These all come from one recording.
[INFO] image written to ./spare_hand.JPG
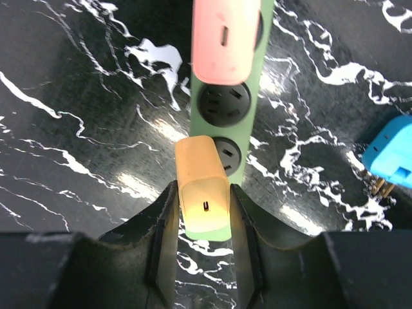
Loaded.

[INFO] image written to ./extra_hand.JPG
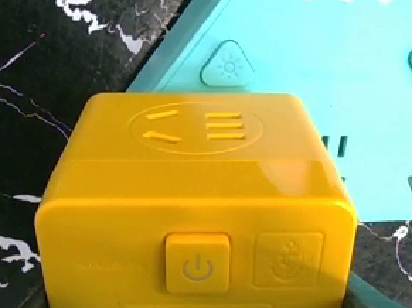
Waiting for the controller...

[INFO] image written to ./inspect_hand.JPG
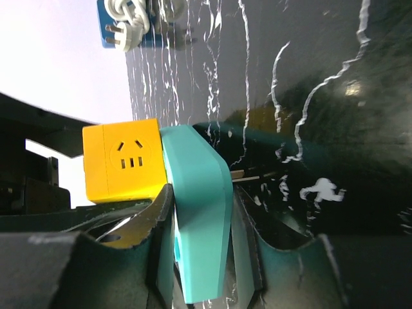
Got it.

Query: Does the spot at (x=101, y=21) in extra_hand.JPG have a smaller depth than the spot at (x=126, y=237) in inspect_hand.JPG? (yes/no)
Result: no
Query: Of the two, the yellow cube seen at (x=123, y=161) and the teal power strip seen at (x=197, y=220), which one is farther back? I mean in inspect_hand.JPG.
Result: the yellow cube
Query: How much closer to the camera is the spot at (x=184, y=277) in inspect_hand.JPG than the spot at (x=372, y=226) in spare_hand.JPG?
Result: 10.0 cm
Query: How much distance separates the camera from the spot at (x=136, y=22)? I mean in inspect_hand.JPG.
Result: approx. 31.7 cm
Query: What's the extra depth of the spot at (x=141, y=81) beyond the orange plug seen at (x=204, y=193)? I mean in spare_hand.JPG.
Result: approx. 5.5 cm
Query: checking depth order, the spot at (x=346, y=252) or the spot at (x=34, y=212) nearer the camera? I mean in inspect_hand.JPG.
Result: the spot at (x=346, y=252)
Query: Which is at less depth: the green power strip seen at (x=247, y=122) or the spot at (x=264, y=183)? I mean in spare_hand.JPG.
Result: the green power strip seen at (x=247, y=122)
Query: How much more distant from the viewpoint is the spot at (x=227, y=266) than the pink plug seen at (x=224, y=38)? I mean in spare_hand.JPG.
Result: approx. 19.6 cm
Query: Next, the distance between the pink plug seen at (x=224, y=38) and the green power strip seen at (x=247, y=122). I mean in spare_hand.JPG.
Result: approx. 7.7 cm
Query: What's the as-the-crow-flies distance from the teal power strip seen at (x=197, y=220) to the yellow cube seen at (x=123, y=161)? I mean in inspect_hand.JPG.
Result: approx. 8.4 cm
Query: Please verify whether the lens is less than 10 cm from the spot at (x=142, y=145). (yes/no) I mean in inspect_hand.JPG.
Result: no
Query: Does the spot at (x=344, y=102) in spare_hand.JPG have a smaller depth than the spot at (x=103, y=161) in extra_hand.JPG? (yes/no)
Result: no
